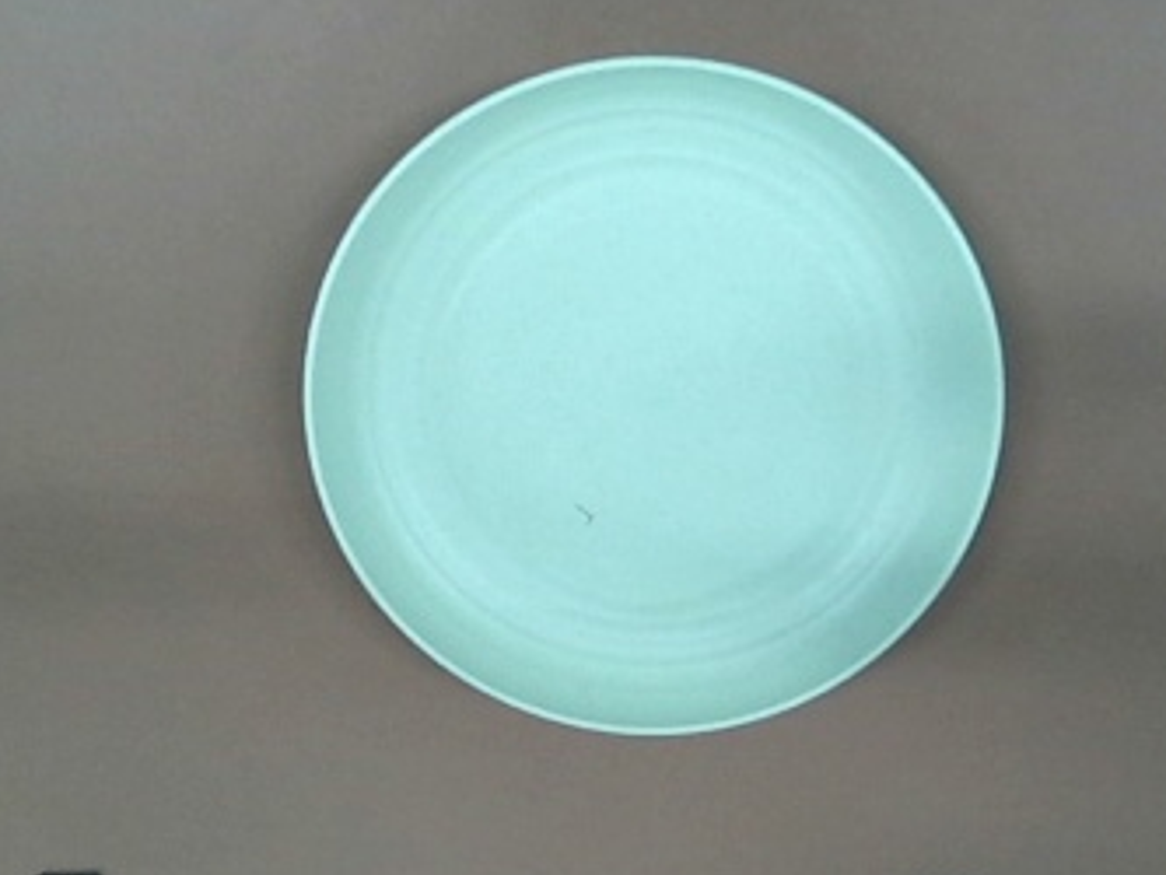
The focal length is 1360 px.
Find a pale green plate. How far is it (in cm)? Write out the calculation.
Pixel: (653, 344)
Edges: (306, 397), (999, 397)
Span in the image = 999 - 306 = 693 px
Actual span ≈ 22.5 cm
Depth = focal length * actual span / span in the image = 1360 * 22.5 / 693 = 44.2 cm
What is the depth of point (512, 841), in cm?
50.4
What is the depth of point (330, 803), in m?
0.503
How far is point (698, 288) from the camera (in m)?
0.447
